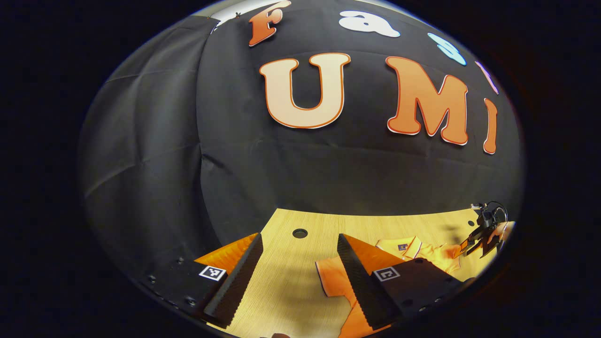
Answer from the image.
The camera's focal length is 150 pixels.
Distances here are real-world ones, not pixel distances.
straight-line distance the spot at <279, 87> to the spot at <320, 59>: 17.9 cm
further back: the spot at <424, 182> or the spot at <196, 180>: the spot at <196, 180>
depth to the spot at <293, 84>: 41.1 cm
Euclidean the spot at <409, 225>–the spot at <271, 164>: 63.9 cm
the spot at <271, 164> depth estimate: 55.4 cm
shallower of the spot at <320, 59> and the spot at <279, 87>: the spot at <320, 59>
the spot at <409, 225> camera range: 47.3 cm
